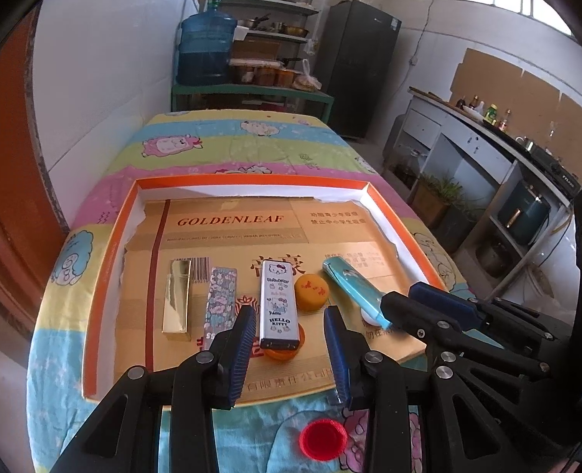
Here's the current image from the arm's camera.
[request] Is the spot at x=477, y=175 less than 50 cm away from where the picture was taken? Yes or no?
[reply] no
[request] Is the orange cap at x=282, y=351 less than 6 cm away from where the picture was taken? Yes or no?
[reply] no
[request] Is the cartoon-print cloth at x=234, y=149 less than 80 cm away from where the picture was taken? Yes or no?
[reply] yes
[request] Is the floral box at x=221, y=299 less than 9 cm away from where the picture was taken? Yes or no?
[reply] no
